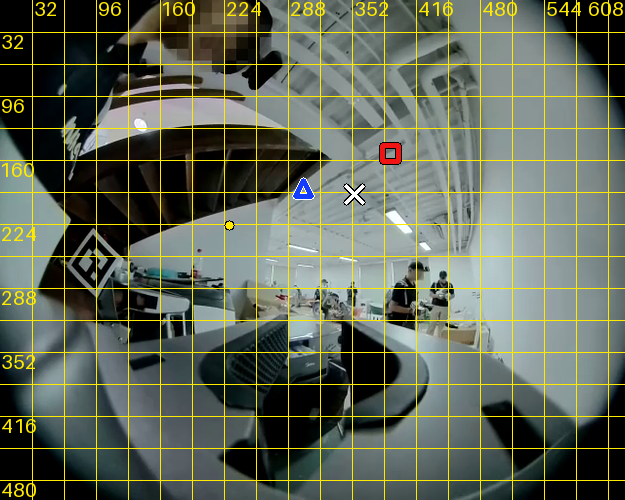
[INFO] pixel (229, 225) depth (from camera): 6 ft
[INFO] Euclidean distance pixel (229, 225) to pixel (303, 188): 4 ft
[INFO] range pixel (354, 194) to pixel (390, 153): 3 ft
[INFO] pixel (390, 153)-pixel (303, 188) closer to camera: Pixel (390, 153)
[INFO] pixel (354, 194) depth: 7 ft
